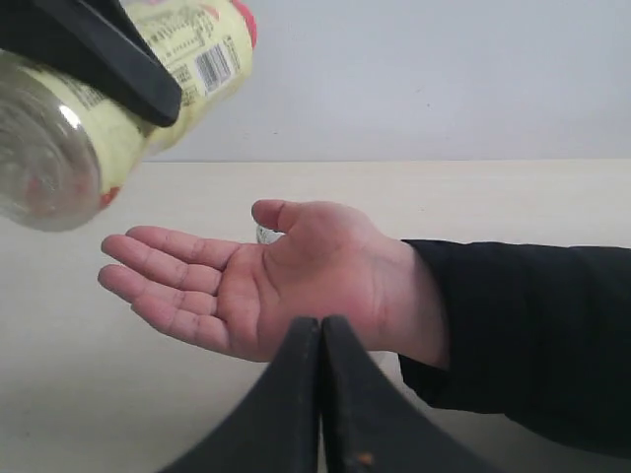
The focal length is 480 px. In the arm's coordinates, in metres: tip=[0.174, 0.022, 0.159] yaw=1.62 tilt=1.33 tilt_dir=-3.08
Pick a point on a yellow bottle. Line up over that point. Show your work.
Yellow bottle: pixel (94, 129)
Spot straight below the gripper: below the picture
Gap right in the picture ≈ -0.062 m
Gap up in the picture ≈ 0.046 m
Picture right, in the arm's axes = (cos(yaw), sin(yaw)) = (cos(1.62), sin(1.62)) = (-0.049, 0.999)
Picture up, in the arm's axes = (-sin(yaw), cos(yaw)) = (-0.999, -0.049)
Move = gap right × picture right + gap up × picture up = -0.062 × (-0.049, 0.999) + 0.046 × (-0.999, -0.049) = (-0.043, -0.064) m
New position = tip + move = (0.174, 0.022) + (-0.043, -0.064) = (0.131, -0.042) m
Length of the move = √((-0.043)² + (-0.064)²) = 0.077 m
Lined up to begin with (within 0.02 m)? 0.077 ≥ 0.02, so no
